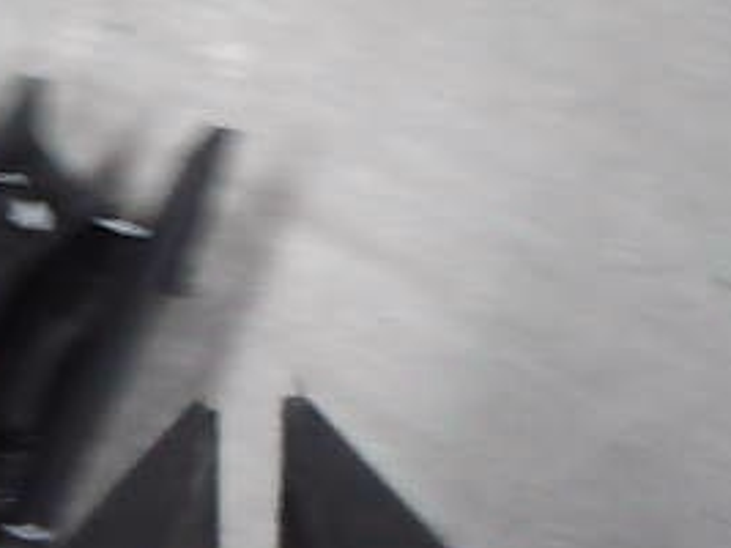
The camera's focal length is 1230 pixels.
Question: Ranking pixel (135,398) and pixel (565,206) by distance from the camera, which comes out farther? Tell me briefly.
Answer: Given pixel (135,398) and pixel (565,206), the farther one from the lens is pixel (565,206).

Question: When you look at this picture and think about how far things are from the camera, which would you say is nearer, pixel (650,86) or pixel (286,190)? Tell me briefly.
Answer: Checking pixel (650,86) against pixel (286,190), the one with less depth is pixel (286,190).

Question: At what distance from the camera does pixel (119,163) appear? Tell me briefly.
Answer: Looking through the camera, pixel (119,163) is about 389 mm away.

